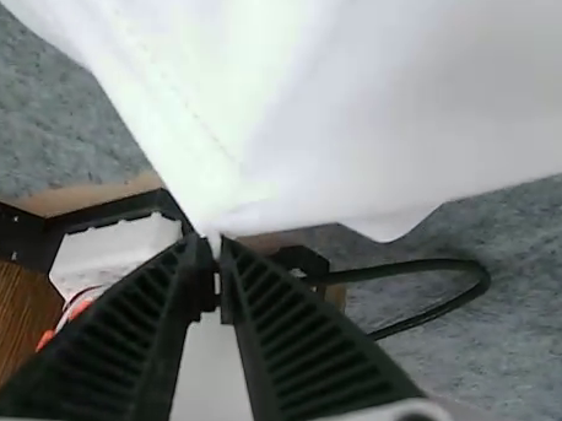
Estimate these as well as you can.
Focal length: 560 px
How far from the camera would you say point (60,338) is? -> 3.8 inches.
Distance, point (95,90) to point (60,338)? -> 2.7 inches.
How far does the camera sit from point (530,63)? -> 4.5 inches.
